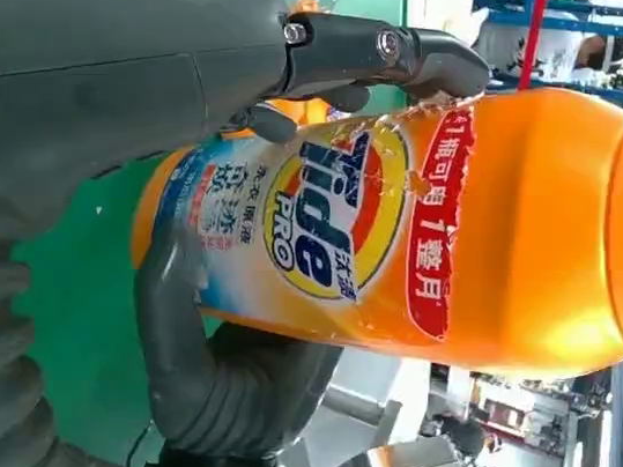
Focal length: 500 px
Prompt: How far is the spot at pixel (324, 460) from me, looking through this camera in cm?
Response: about 159.6 centimetres

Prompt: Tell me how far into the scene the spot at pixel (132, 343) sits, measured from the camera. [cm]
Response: about 41.9 centimetres

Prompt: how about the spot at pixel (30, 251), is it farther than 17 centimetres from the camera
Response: yes

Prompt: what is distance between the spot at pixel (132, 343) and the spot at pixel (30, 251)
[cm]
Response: about 12.7 centimetres

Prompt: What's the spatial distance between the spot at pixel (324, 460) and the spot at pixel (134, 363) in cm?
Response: about 133.9 centimetres

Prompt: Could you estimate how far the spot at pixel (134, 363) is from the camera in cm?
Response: about 42.8 centimetres

